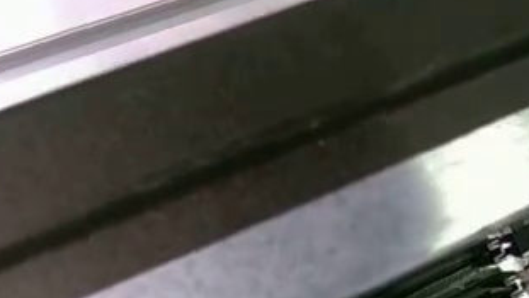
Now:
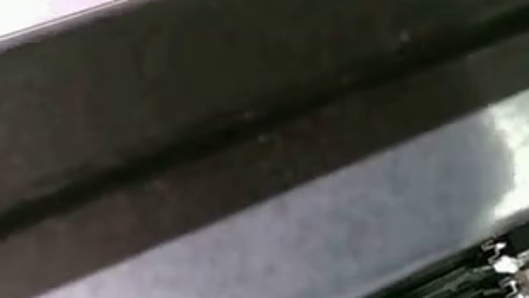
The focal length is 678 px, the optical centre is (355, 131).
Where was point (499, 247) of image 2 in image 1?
[504, 247]
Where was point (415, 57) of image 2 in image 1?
[446, 75]
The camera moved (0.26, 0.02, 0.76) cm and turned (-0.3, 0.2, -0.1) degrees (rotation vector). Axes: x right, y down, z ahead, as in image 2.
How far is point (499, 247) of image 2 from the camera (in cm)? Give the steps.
In image 1: (504, 247)
Lens distortion: small
Corrected for the turn = (504, 247) rotated by (0.3, -0.2, 0.1) degrees = (501, 244)
Parallax in y = 244 − 247 = -3 px, too small to triangulate
Estimated depth ≈ 18.0 cm
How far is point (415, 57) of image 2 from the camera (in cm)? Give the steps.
In image 1: (446, 75)
Lens distortion: small
Corrected for the turn = (446, 75) rotated by (0.3, -0.2, 0.1) degrees = (444, 72)
Parallax in x = 444 − 415 = 29 px
Pixels from centre = 444 − 355 = 89 px
Depth = (focal length × move right − pixels from centre × move ahead) ÷ parallax = (678 × 0.26 − 89 × 0.76) ÷ 29 = (176.28 − 67.64) ÷ 29 = 108.64 ÷ 29 = 3.7 cm
